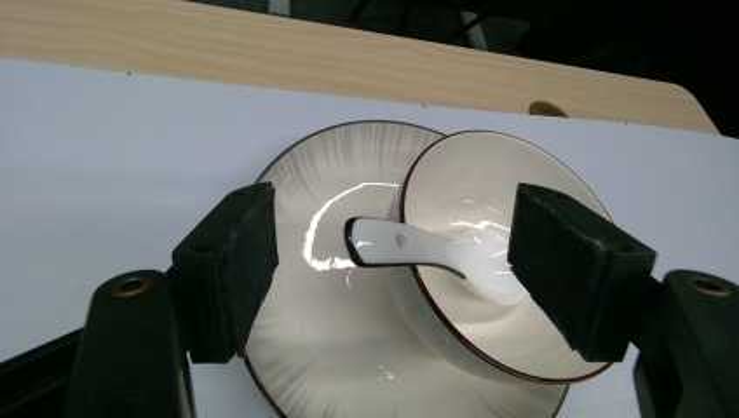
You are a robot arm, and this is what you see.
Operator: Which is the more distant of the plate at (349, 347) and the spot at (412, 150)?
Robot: spot at (412, 150)
